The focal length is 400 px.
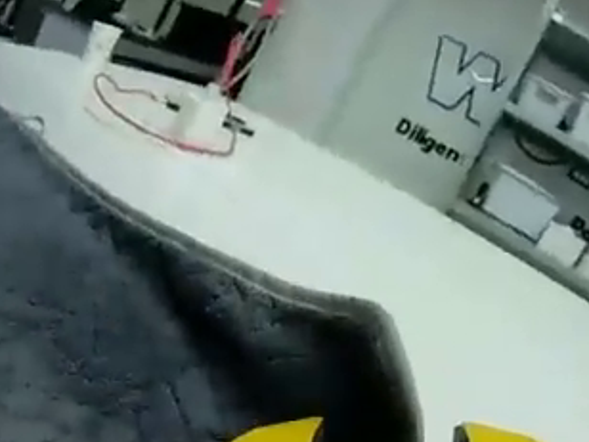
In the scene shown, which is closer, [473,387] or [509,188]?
[473,387]

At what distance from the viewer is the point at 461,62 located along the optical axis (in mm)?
2293

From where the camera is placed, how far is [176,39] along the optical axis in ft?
11.155

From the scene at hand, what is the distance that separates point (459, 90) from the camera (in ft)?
7.607

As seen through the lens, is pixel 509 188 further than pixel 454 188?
No

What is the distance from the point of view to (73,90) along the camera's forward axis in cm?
46.5

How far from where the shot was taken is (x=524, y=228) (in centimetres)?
188.6

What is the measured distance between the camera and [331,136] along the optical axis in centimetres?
272.1

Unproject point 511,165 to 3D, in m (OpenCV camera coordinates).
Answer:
(1.310, -0.357, 2.205)

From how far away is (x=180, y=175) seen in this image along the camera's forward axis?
0.353 meters

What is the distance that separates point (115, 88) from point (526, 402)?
66.6cm

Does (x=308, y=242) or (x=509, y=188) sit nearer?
(x=308, y=242)

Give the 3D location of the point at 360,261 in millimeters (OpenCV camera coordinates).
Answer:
(57, 35, 347)

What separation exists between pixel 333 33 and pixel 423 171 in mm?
1108

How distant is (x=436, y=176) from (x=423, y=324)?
2337mm

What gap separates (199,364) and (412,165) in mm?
2538

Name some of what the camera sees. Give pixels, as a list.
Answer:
- red cable [163,138]
- hem [385,395]
- towel [31,337]

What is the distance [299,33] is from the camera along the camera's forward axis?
2585 millimetres
